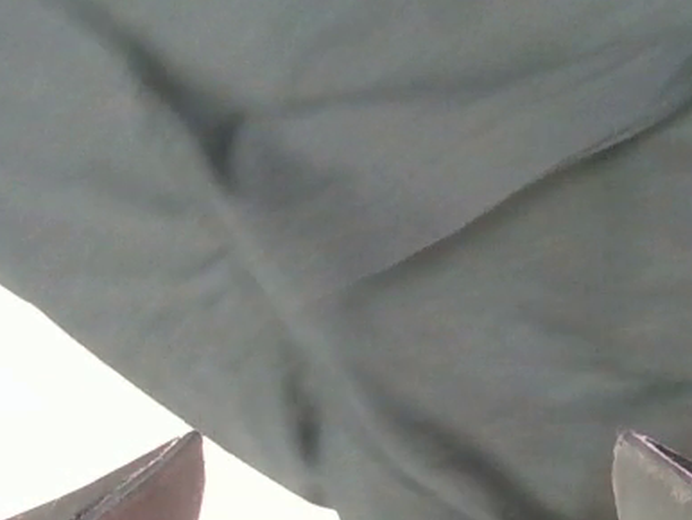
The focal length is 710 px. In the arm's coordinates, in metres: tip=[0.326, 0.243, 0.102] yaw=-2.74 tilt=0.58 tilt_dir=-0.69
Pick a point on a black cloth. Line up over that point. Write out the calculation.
Black cloth: pixel (425, 205)
Where the gripper would land: (493, 319)
Gap right in the picture ≈ -0.023 m
Gap up in the picture ≈ 0.036 m
Picture right, in the arm's axes = (cos(yaw), sin(yaw)) = (cos(-2.74), sin(-2.74)) = (-0.920, -0.391)
Picture up, in the arm's axes = (-sin(yaw), cos(yaw)) = (0.391, -0.920)
Move = gap right * picture right + gap up * picture up = -0.023 * (-0.920, -0.391) + 0.036 * (0.391, -0.920) = (0.035, -0.024) m
Goal = tip + move = (0.326, 0.243) + (0.035, -0.024) = (0.361, 0.219) m
Length of the move = sqrt(0.035^2 + (-0.024)^2) = 0.042 m
Already lined up (within 0.02 m)? 0.042 >= 0.02, so no
